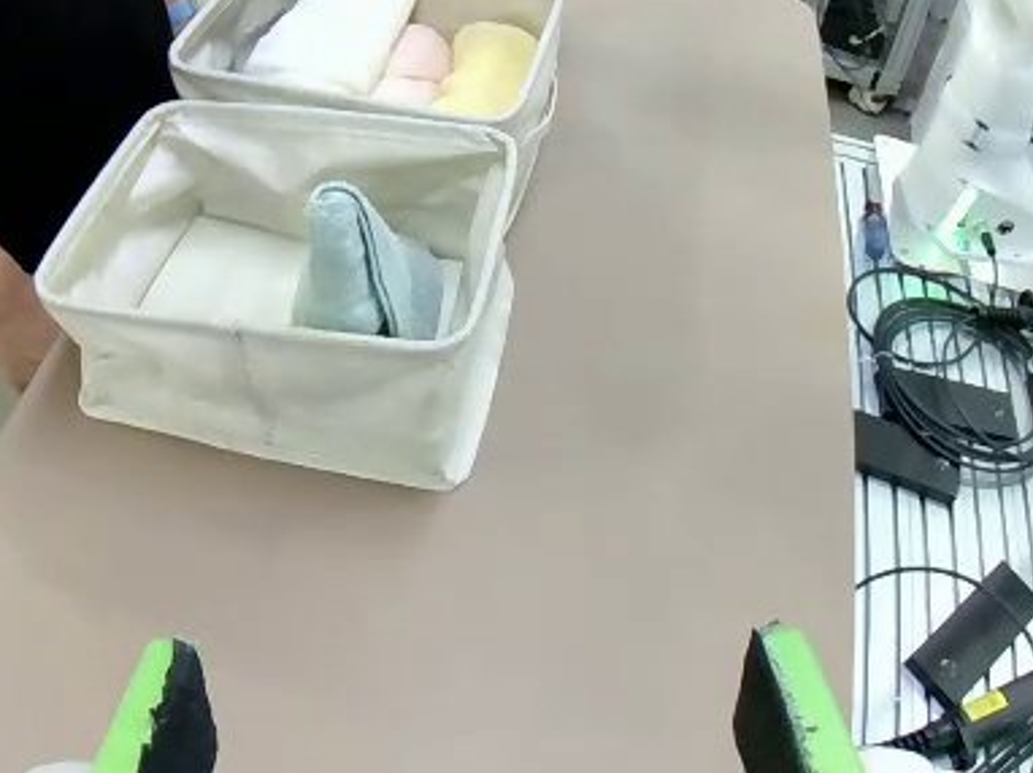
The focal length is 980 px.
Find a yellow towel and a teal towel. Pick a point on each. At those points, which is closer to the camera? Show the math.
Yellow towel: pixel (493, 52), depth: about 79.5 cm
Teal towel: pixel (374, 282), depth: about 54.5 cm
Comparison: 54.5 < 79.5
Answer: teal towel
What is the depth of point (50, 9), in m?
0.678
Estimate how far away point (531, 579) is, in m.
0.602
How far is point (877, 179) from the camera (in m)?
1.115
